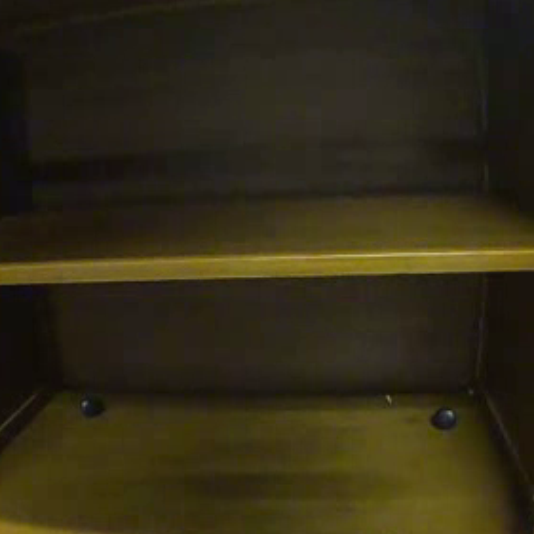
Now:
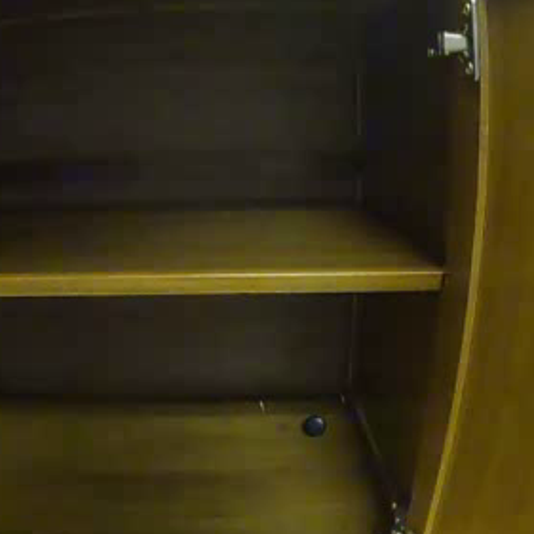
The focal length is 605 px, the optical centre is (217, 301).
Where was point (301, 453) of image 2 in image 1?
[431, 446]
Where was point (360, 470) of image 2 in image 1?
[494, 463]
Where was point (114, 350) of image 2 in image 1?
[240, 344]
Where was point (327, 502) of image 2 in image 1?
[460, 496]
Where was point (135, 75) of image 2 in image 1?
[255, 62]
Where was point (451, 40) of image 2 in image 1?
out of view
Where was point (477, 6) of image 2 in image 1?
out of view
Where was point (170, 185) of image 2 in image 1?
[296, 174]
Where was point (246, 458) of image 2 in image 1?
[374, 452]
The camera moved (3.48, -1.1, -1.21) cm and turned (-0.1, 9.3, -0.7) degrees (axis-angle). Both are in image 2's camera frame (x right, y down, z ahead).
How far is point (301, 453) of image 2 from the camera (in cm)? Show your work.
Same point in image 1: (431, 446)
Lens distortion: too large to triangulate
Depth by eye ≈ 62.8 cm
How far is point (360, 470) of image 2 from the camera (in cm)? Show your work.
Same point in image 1: (494, 463)
Lens distortion: too large to triangulate
Depth by eye ≈ 58.8 cm
